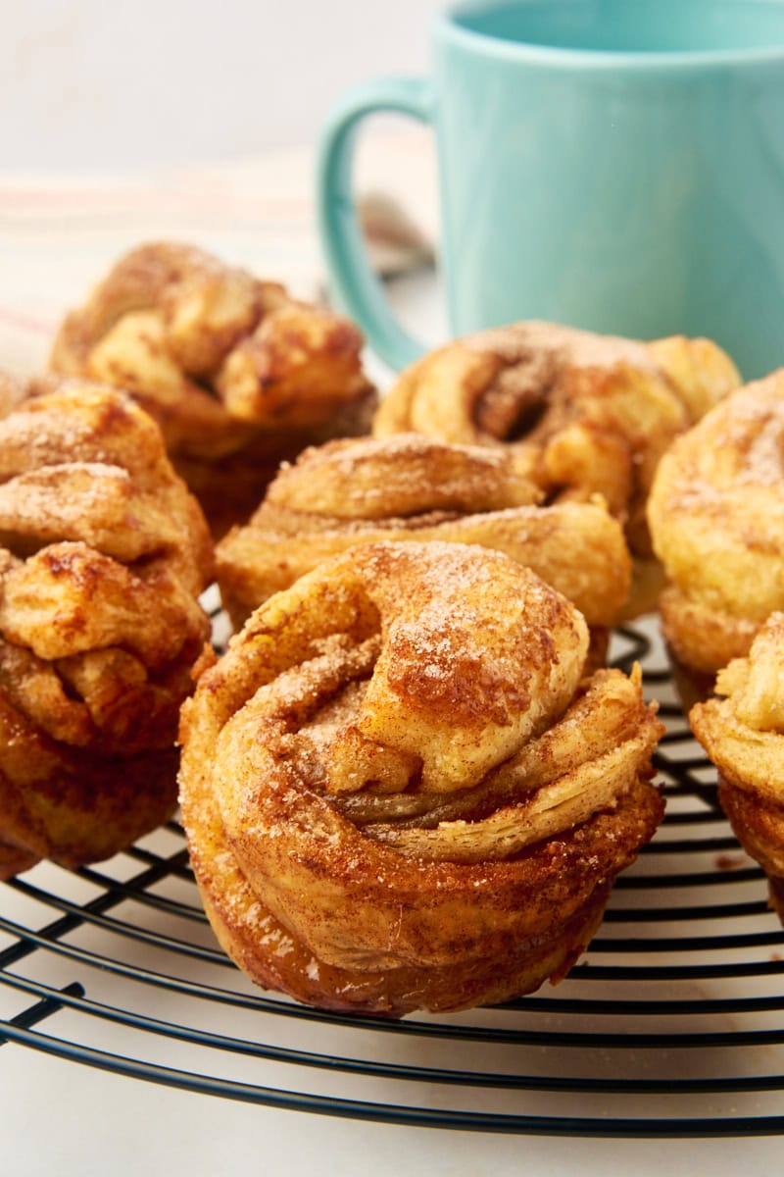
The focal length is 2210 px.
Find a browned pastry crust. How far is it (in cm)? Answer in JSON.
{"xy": [413, 783], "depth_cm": 35.0}
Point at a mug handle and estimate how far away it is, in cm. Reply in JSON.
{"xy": [345, 212], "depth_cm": 57.7}
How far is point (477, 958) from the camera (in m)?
0.35
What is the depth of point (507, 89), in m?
0.49
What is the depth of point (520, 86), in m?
0.49
